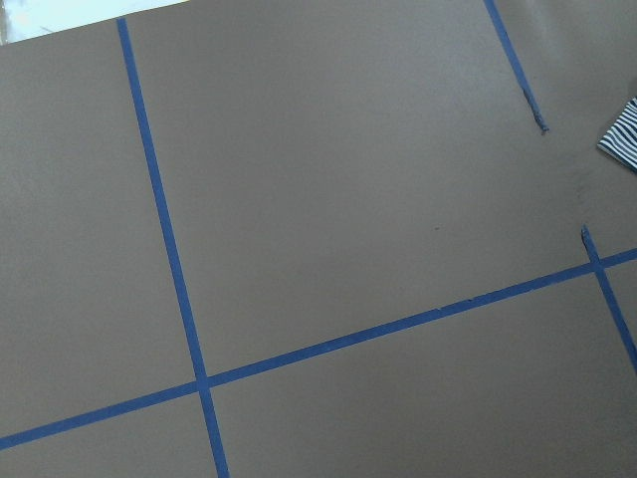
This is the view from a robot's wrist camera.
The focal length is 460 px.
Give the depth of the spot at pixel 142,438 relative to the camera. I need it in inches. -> About 16.6 in
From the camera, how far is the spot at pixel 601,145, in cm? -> About 49.1 cm
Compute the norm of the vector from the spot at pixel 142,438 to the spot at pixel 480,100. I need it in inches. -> About 18.8 in
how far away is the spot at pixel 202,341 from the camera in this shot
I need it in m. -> About 0.440 m
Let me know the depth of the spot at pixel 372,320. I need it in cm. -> About 44.8 cm
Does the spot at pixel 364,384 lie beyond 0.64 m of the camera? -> No
